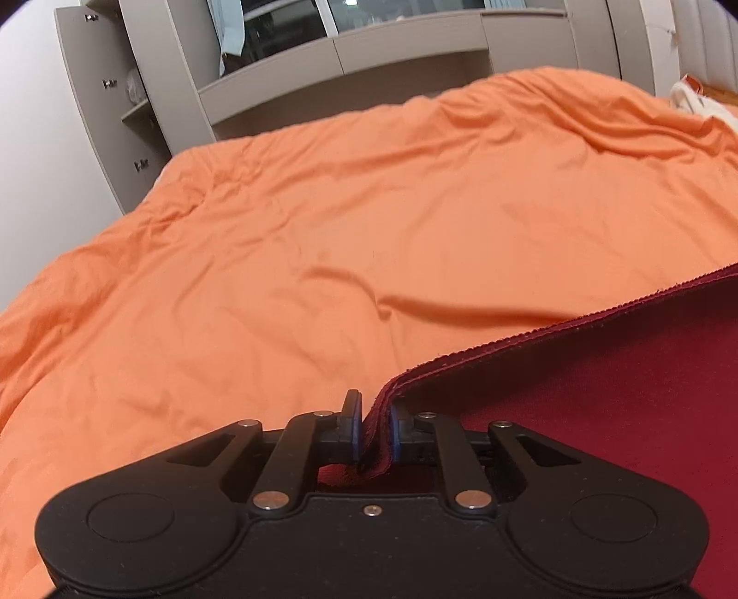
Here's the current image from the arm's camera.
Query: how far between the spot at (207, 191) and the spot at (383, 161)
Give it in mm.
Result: about 520 mm
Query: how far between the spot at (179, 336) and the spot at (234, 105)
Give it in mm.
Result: about 1453 mm
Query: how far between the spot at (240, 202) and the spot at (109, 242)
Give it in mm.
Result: about 317 mm
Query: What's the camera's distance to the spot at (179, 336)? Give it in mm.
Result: about 341 mm
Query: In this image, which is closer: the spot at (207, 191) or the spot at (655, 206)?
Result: the spot at (655, 206)
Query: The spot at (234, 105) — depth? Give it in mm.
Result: about 1288 mm
